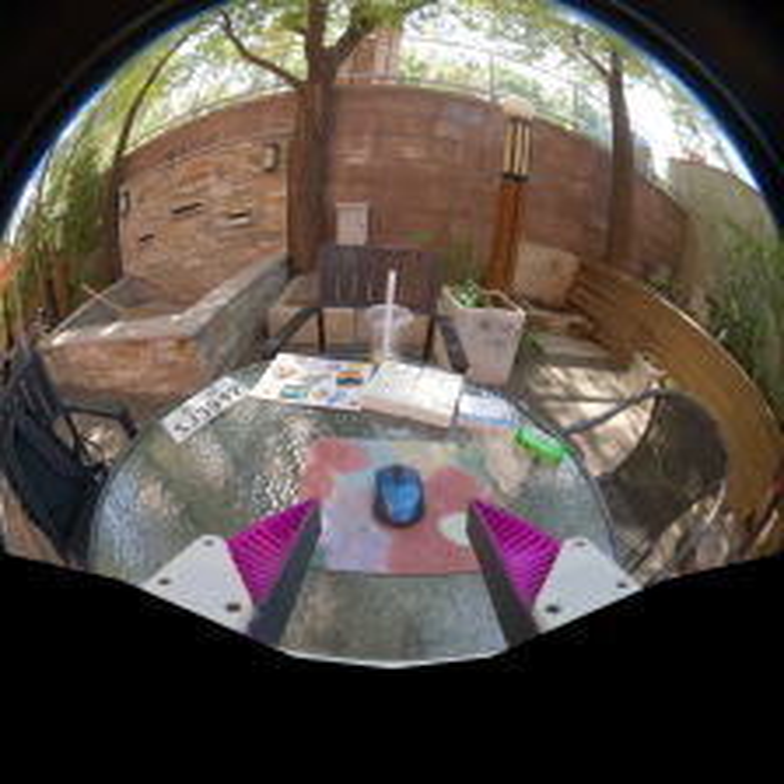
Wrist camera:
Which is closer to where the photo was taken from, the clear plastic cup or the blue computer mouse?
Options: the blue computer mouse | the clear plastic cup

the blue computer mouse

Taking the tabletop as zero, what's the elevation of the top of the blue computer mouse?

3cm.

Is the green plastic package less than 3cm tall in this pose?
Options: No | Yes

Yes

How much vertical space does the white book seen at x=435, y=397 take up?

3cm.

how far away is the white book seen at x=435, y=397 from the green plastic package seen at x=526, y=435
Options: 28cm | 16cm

16cm

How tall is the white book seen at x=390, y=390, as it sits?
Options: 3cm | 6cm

3cm

